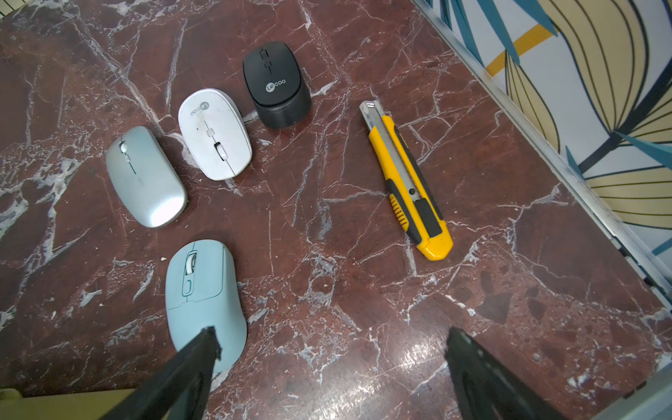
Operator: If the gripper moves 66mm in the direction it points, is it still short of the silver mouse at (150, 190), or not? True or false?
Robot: True
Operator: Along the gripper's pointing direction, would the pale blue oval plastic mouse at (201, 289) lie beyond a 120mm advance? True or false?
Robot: False
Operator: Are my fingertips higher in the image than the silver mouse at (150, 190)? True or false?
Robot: False
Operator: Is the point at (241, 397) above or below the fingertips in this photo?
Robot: Below
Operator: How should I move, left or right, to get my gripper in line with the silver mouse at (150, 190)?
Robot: Left
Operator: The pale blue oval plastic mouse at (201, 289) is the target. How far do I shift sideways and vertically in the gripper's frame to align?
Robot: 110mm left and 60mm down
